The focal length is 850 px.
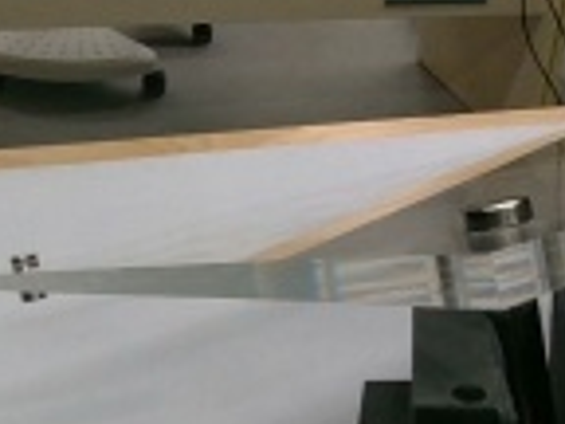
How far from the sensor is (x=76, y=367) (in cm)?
32.4

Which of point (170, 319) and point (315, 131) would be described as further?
point (315, 131)

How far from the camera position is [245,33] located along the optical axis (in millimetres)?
2259

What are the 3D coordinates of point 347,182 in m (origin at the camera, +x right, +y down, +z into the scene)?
(0.035, -0.015, 0.447)

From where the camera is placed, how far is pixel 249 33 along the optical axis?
7.415 ft

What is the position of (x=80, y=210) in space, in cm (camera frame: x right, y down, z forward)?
(-9.0, 0.0, 41.5)

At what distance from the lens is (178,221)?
0.408 metres

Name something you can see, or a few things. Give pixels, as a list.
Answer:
- metal screw cap [500, 217]

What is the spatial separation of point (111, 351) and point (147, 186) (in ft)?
0.400

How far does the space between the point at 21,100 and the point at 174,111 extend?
0.306m

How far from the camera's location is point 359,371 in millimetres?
322

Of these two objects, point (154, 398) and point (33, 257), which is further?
point (33, 257)

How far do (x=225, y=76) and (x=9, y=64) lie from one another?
1.467 ft

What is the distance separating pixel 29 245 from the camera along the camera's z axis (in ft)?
1.284

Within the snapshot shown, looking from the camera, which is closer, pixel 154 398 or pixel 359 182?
pixel 154 398

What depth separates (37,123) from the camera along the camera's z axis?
178.2cm

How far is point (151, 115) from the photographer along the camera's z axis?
1.825 meters

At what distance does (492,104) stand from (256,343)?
159.2 cm
